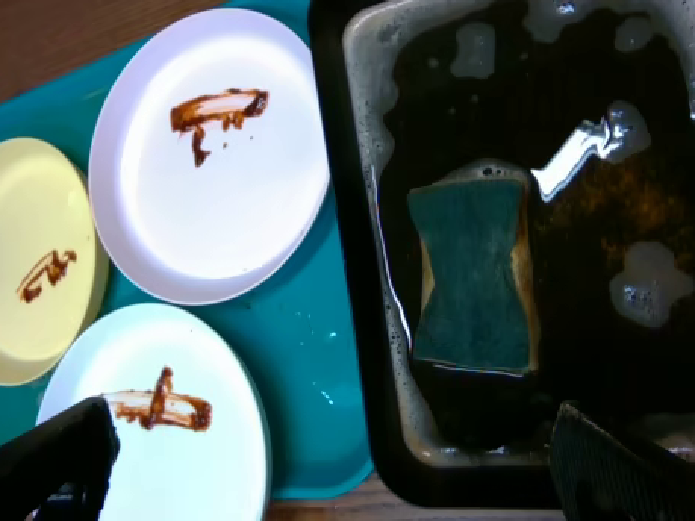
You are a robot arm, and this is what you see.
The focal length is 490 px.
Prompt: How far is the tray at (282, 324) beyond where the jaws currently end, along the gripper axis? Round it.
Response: ~18 centimetres

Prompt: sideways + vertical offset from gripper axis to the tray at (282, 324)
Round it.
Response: 3 centimetres left and 9 centimetres down

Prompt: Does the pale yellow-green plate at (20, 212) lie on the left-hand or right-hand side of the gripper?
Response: left

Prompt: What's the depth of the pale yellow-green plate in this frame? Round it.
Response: ~39 centimetres

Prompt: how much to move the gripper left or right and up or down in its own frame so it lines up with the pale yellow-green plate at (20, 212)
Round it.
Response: 25 centimetres left and 7 centimetres down

